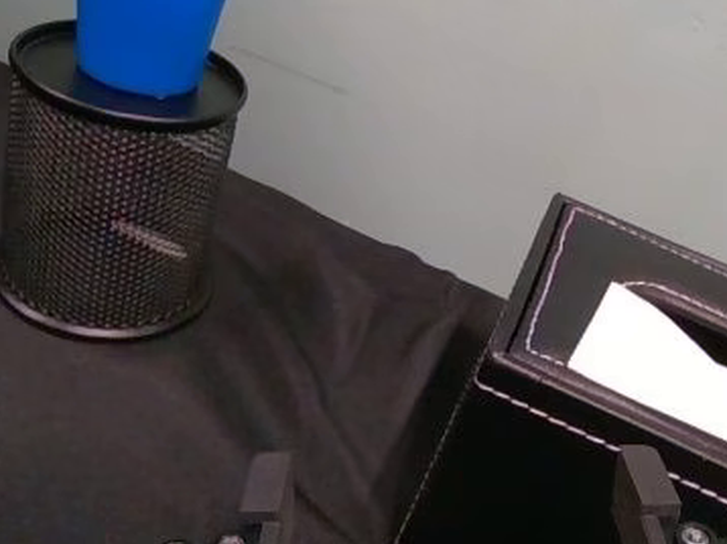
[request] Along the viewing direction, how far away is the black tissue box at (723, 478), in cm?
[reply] 20
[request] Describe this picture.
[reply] A gripper's two dark fingers are in front of a black tissue box with white stitching, with a blue object on a black mesh holder nearby and dark cloth underneath.
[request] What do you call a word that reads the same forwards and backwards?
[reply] A palindrome
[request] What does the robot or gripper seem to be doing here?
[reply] The open gripper seems to be reaching towards the tissue box, perhaps to pull out a tissue.
